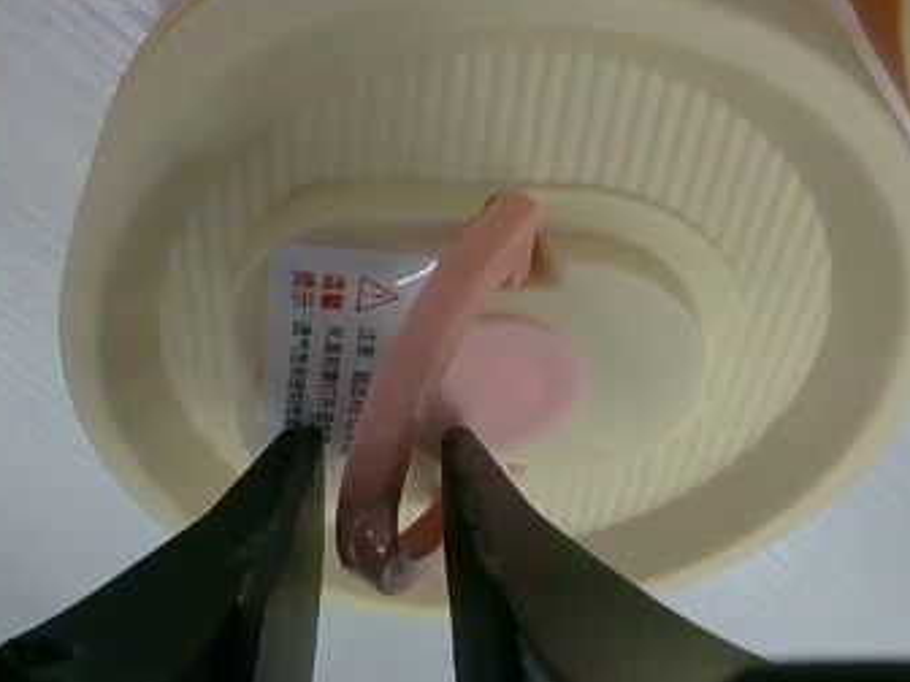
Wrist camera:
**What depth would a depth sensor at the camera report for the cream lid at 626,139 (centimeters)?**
Maybe 12.1 centimetres.

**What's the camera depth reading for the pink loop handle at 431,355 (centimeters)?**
Looks like 12.9 centimetres.

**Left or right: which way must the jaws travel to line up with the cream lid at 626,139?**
Right, no doubt.

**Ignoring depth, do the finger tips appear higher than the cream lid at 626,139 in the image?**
No.

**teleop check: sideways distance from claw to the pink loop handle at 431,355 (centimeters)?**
Estimate: 0.7 centimetres right.

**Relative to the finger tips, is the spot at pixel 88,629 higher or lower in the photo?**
The spot at pixel 88,629 is lower in the photo.

